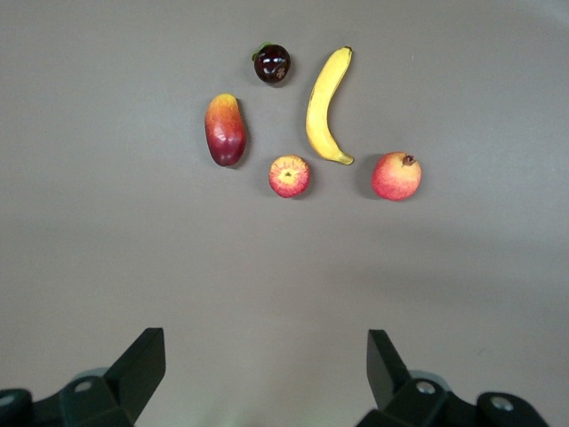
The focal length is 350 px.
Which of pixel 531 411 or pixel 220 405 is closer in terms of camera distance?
pixel 531 411

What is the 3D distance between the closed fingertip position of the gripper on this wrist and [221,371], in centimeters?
59.1

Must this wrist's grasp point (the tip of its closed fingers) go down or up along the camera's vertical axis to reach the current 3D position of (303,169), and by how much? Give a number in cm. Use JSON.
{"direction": "up", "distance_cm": 14.0}

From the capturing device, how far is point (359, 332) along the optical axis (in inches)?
25.56

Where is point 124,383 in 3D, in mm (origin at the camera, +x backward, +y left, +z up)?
(-115, 55, -56)

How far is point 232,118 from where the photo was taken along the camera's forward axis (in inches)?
22.59

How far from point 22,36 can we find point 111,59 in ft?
0.571

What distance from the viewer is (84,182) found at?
0.663m

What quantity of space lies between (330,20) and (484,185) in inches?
15.35

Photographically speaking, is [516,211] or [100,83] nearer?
[516,211]

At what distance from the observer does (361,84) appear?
1.944 feet

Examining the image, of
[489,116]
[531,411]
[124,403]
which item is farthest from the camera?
[489,116]

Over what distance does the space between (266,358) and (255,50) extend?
57.6 cm

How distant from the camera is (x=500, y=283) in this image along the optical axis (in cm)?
61.2

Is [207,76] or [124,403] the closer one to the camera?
[124,403]

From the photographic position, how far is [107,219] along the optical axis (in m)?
0.668

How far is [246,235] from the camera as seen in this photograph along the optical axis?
64.6 centimetres

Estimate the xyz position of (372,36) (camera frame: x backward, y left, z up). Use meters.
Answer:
(-0.581, -0.145, 0.306)

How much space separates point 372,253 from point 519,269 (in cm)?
25.8

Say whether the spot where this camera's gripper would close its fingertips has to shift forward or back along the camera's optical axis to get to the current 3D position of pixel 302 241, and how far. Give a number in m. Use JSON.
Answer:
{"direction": "forward", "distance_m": 0.473}

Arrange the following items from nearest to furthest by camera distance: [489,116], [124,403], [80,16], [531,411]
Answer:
[531,411], [124,403], [489,116], [80,16]

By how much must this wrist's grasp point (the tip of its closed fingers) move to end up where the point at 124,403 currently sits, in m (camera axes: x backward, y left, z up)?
(0.047, 0.045, -0.002)

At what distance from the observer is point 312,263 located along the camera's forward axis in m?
0.641

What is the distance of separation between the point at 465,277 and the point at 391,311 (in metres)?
0.145

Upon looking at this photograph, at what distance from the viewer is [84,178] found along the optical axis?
66.2 cm

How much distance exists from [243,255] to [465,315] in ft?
1.389

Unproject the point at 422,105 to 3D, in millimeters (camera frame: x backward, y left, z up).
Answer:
(-587, -232, 192)
